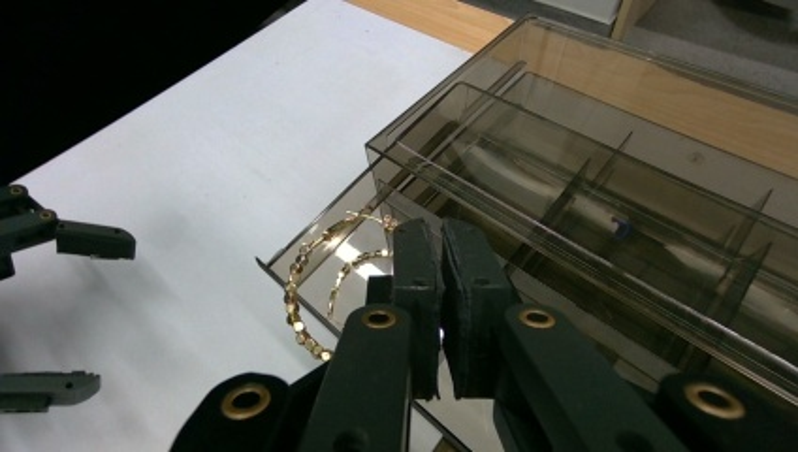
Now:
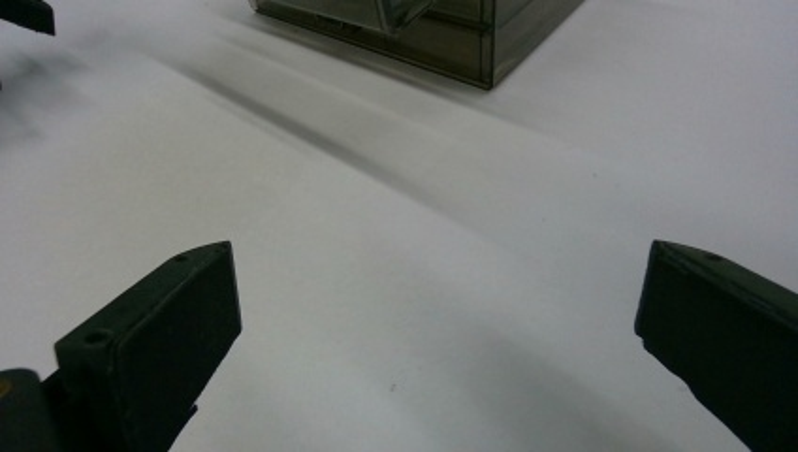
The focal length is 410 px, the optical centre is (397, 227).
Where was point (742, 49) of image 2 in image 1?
out of view
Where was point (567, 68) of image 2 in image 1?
out of view
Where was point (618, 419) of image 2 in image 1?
out of view
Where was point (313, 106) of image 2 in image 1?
out of view
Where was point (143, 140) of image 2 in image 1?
out of view
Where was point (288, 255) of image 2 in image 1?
out of view
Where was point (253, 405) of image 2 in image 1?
out of view
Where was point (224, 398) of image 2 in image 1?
out of view
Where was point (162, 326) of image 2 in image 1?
on the gripper
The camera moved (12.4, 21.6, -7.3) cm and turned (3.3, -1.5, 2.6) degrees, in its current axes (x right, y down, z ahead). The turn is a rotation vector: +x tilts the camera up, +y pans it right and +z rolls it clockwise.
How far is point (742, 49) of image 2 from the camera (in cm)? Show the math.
Match in image 1: out of view, so can't triangulate
Estimated depth ≈ 22.3 cm
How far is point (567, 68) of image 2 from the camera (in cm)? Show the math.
Match in image 1: out of view, so can't triangulate
Estimated depth ≈ 23.5 cm
